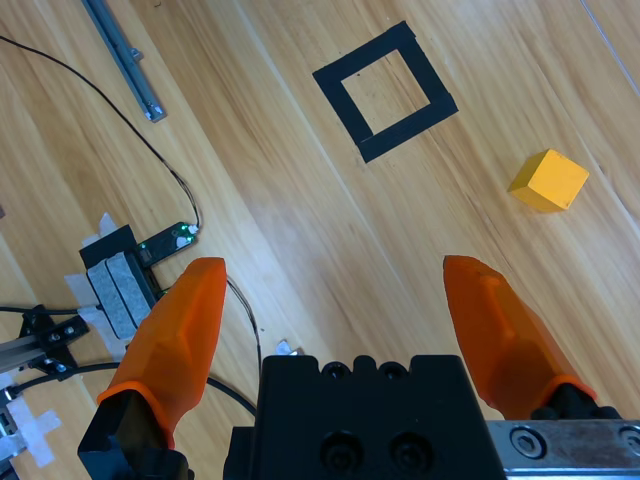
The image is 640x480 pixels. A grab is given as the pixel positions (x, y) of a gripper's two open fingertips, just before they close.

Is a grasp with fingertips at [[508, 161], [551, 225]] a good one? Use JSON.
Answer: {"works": true}

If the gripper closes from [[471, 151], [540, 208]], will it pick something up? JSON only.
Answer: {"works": false, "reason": "finger_hits_object"}

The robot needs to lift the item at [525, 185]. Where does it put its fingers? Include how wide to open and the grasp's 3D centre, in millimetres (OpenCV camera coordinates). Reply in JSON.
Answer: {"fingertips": [[525, 228], [552, 142]], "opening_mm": 84, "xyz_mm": [202, -58, 359]}

